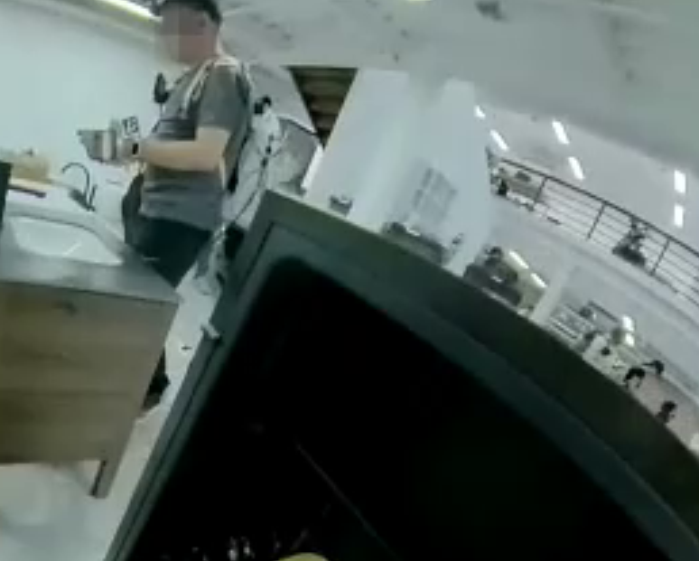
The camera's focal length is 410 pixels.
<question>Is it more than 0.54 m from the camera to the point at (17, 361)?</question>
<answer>Yes</answer>
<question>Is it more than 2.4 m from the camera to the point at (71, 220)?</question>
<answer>No</answer>
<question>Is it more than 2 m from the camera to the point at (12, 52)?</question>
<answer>Yes</answer>
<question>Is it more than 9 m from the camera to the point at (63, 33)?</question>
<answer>No</answer>
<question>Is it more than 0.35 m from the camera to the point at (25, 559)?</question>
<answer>Yes</answer>
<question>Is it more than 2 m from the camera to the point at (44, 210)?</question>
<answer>No</answer>
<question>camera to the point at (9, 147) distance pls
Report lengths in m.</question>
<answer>4.17</answer>
